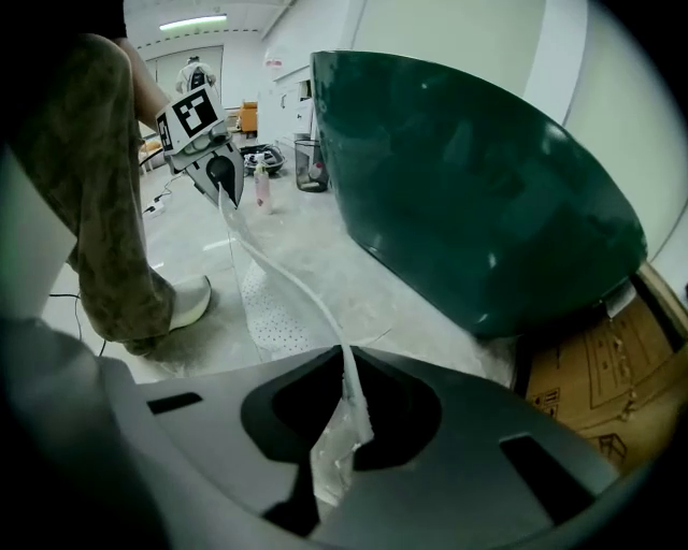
Input: The spot at pixel [242, 283] vs the spot at pixel [237, 205], which is nearer the lens?
Output: the spot at pixel [237, 205]
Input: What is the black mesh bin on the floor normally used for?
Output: Holding trash
Input: Quick one: depth of the spot at pixel [428, 309] (inches)?
Output: 19.3 in
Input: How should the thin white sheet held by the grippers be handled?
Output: Gently, without pulling too hard
Input: How far is the green bathtub @ [461, 182] from where the picture was taken (inches)?
Output: 10.2 in
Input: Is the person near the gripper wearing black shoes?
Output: No, the visible shoe is a pale, whitish colour.
